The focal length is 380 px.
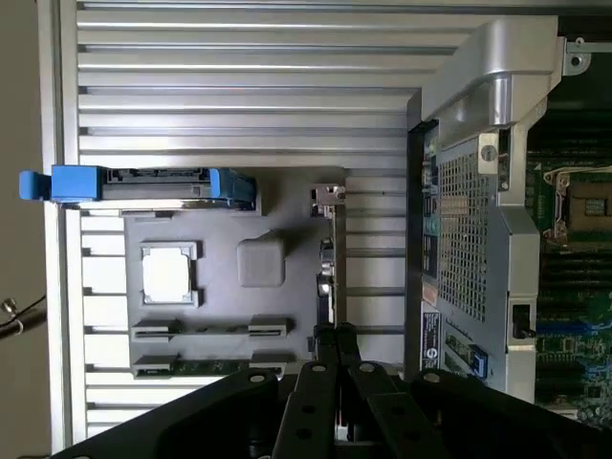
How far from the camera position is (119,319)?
0.376 m

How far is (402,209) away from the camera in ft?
1.211

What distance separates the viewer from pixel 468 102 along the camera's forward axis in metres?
0.249

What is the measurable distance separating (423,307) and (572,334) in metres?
0.149

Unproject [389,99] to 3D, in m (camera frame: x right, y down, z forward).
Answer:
(0.081, -0.129, 0.362)

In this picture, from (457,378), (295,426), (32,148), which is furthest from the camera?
(32,148)

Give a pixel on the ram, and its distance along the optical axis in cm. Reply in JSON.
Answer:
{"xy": [206, 365], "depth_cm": 36.6}

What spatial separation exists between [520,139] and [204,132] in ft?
0.897

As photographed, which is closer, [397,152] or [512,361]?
[512,361]

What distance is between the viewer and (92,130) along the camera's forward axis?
0.369 metres

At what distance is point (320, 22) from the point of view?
36.0 cm

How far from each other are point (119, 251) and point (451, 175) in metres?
0.317

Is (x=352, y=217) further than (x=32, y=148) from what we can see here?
No

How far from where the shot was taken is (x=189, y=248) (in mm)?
358

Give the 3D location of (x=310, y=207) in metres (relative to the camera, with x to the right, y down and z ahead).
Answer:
(0.004, -0.024, 0.343)

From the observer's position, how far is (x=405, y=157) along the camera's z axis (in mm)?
365

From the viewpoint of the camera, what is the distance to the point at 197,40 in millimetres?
363

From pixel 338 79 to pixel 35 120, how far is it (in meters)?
1.153
